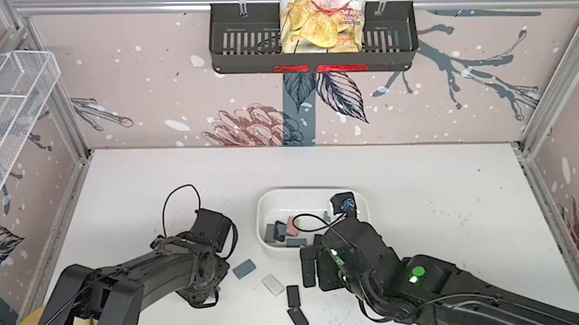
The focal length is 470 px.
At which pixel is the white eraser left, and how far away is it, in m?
(269, 280), 0.980 m
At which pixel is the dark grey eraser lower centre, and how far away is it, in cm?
(297, 318), 92.6 cm
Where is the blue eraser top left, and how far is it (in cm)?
(245, 267), 99.9 cm
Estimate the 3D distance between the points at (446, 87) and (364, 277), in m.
0.738
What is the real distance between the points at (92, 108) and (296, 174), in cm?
54.7
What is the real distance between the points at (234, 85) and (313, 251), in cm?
57.5
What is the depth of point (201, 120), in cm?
122.6
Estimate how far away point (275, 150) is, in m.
1.259
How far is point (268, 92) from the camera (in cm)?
116.5
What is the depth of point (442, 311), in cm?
53.2
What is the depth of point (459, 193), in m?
1.136
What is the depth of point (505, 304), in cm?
51.1
